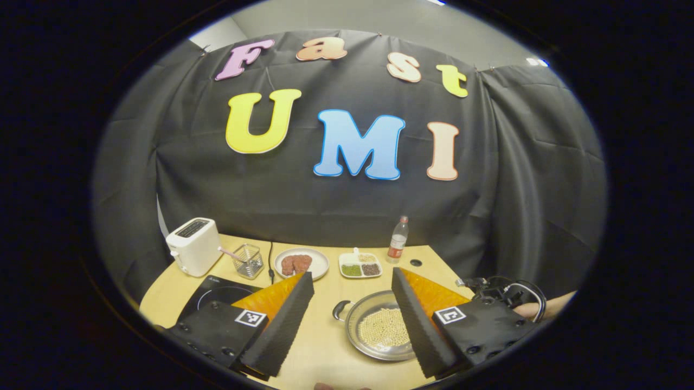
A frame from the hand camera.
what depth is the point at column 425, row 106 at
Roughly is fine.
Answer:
It's 64 centimeters away.
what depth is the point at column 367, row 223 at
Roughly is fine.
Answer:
It's 79 centimeters away.
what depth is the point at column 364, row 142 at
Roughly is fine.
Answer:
It's 66 centimeters away.
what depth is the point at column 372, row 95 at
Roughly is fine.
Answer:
It's 62 centimeters away.
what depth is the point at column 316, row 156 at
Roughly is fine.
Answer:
It's 66 centimeters away.
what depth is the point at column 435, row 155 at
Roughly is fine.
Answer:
It's 71 centimeters away.
